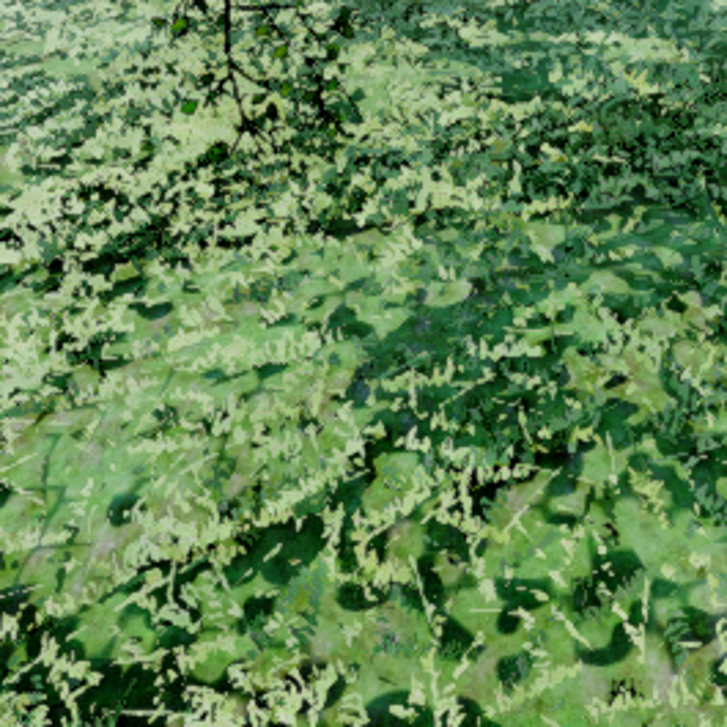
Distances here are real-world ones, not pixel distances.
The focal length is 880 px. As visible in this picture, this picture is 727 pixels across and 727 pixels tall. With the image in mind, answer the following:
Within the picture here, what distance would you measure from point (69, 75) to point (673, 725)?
13448mm

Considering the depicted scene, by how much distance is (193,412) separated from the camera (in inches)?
314

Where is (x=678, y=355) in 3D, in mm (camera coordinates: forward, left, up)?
(7113, -2645, 57)

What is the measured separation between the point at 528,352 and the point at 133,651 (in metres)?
3.51

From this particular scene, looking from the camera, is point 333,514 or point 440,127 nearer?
point 333,514

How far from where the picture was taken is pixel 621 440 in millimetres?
6632

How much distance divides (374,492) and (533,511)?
122 cm

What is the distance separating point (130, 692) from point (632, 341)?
14.1 feet

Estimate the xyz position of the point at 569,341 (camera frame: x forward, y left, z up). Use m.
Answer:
(7.54, -1.80, 0.19)

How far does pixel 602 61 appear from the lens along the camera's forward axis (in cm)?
1166

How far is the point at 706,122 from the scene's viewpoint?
378 inches

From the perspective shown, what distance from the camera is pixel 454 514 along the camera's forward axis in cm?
644

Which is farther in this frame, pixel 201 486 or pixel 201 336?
pixel 201 336

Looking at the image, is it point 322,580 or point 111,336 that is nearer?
point 322,580

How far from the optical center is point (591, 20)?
41.6 feet

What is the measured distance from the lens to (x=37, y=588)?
6982 mm

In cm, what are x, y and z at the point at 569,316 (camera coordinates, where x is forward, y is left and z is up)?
(773, -185, 42)

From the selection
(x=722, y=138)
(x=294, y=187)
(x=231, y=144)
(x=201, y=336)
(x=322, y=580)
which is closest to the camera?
(x=322, y=580)

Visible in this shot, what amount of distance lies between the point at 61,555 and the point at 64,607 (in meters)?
0.49

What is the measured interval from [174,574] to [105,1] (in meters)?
14.0

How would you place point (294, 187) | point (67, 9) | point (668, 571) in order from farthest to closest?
point (67, 9)
point (294, 187)
point (668, 571)

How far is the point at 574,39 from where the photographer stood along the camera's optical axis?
1224cm

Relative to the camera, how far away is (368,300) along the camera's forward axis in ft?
28.2
